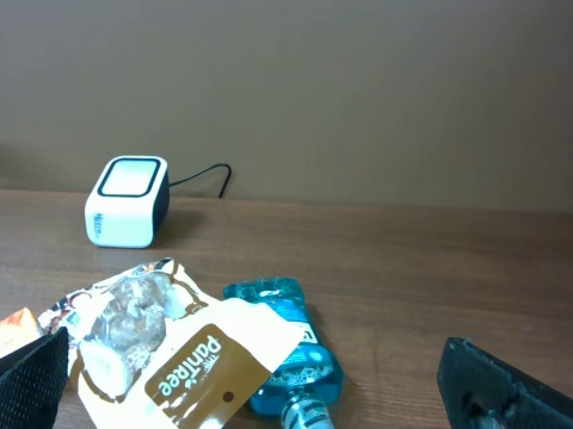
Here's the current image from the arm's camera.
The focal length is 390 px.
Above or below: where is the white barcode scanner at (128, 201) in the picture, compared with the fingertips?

Above

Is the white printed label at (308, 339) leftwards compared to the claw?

Nope

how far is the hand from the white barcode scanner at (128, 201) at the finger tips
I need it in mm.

422 mm

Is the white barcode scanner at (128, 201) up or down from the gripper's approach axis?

Down

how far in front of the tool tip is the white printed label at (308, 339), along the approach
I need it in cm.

16.4 cm

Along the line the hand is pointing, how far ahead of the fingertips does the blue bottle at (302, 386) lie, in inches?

4.9 in

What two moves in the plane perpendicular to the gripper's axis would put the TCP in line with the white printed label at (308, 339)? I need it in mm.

42 mm to the right, then 145 mm down

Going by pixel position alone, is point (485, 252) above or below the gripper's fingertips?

Above

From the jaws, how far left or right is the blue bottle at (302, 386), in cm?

3.4 cm to the right

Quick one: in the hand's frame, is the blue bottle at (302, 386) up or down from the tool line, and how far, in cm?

15.2 cm down

